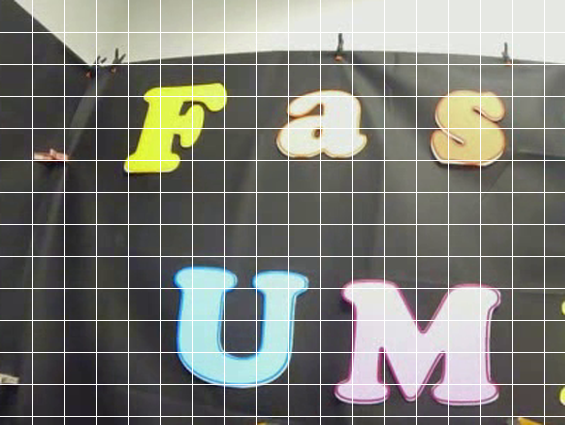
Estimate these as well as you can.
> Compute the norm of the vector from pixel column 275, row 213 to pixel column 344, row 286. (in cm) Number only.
26.3
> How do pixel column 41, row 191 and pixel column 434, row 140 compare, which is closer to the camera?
pixel column 434, row 140
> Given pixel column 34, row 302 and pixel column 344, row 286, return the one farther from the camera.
pixel column 34, row 302
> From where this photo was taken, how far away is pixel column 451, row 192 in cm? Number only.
103.1
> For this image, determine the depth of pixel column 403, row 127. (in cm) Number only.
113.8
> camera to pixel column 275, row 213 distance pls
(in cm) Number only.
111.5
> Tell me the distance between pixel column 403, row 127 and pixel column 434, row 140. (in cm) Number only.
9.2
